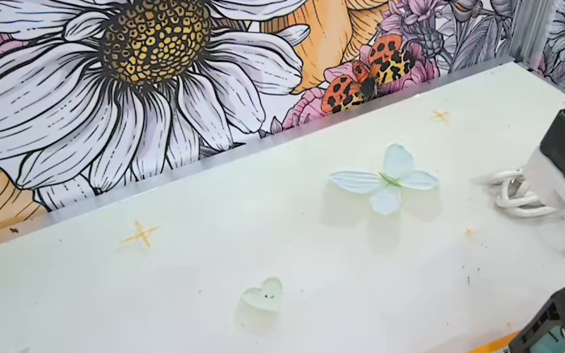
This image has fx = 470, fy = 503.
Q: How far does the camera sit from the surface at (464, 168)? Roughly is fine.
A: The surface at (464, 168) sits about 0.53 meters away.
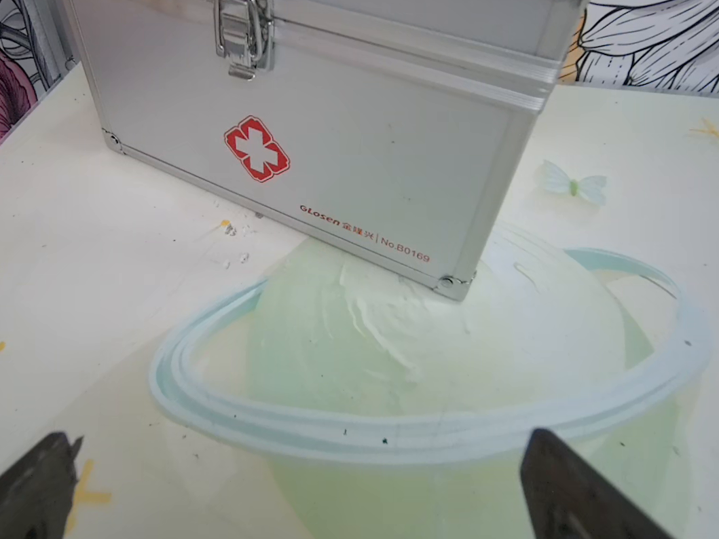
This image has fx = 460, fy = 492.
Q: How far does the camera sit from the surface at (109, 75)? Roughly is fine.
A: The surface at (109, 75) sits about 0.24 meters away.
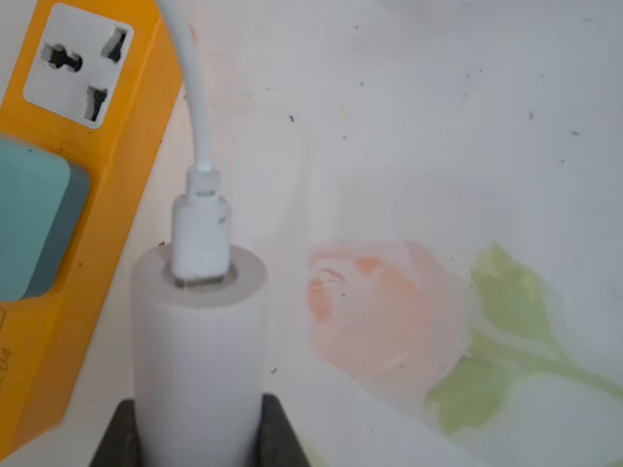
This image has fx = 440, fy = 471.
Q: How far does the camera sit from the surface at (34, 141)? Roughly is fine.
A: The surface at (34, 141) sits about 0.13 meters away.
